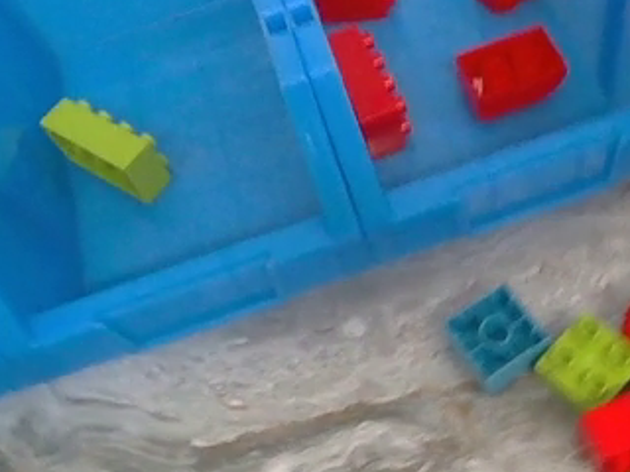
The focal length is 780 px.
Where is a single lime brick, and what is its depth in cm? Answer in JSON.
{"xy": [107, 148], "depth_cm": 37.9}
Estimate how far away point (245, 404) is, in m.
0.34
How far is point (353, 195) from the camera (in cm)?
30.5
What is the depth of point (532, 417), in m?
0.32
